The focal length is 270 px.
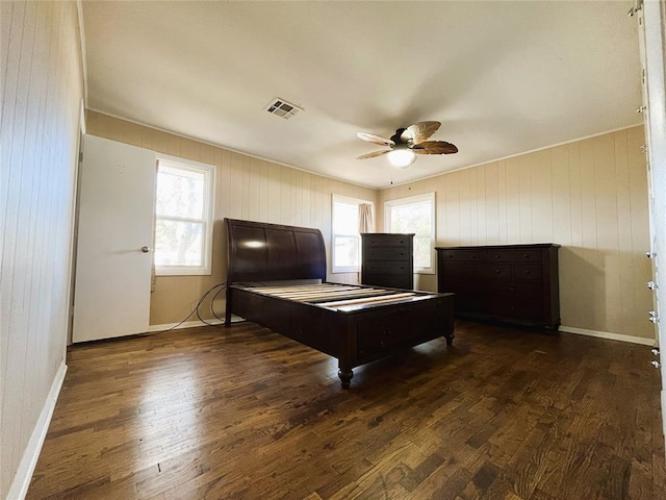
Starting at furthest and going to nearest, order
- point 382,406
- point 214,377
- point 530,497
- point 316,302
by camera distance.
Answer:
point 316,302 > point 214,377 > point 382,406 > point 530,497

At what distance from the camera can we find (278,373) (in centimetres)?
210

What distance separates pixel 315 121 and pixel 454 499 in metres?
3.21

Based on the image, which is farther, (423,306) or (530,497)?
(423,306)

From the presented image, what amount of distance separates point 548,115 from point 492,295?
221cm

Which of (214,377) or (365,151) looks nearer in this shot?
(214,377)

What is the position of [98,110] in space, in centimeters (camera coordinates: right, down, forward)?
(-256, -152, 294)

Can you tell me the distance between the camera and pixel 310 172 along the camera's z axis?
477cm

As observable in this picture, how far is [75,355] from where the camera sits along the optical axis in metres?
2.36

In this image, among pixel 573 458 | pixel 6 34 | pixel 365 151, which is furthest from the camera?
pixel 365 151

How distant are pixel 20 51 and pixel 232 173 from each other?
3.18 m

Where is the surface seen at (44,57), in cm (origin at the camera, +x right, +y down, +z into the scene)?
(-113, -75, 106)

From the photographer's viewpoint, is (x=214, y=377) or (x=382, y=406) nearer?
(x=382, y=406)

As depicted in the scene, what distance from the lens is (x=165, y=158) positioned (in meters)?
3.38

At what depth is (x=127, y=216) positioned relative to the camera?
2906mm

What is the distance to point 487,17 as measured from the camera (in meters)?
1.74

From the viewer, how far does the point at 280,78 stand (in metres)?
2.35

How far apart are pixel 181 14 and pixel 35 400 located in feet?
7.59

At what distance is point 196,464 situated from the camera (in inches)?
45.2

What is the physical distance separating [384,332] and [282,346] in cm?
119

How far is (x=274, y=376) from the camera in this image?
2035mm

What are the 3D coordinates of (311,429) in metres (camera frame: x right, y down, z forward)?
(-0.11, 0.93, 1.39)

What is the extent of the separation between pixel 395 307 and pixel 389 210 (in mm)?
3689
